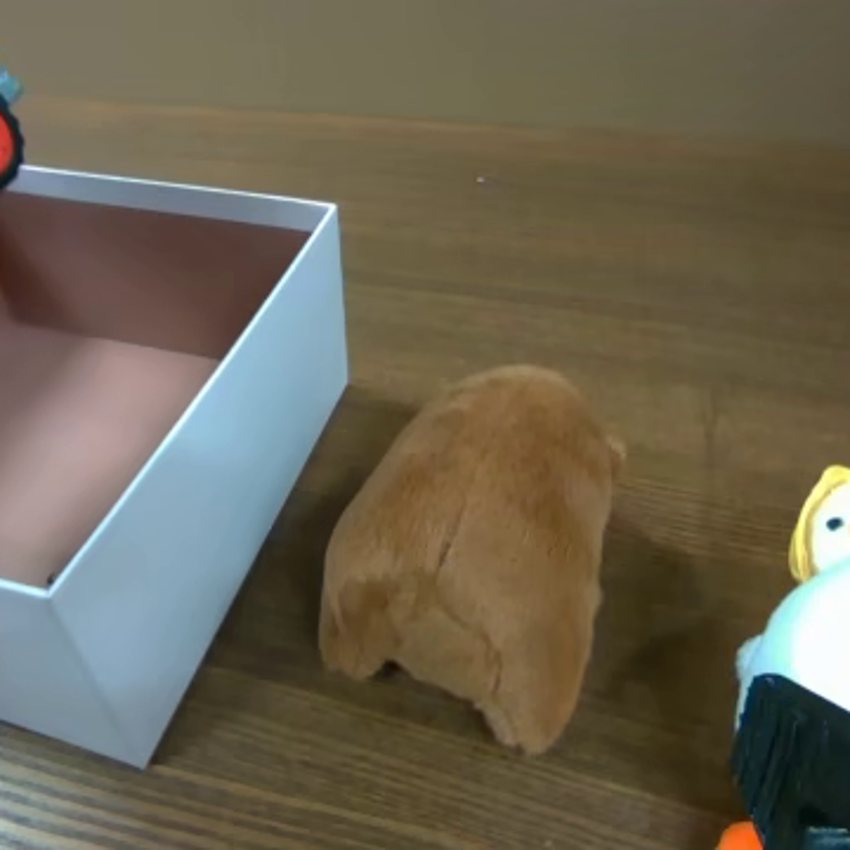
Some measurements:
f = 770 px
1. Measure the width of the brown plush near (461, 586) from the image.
Around 3 in.
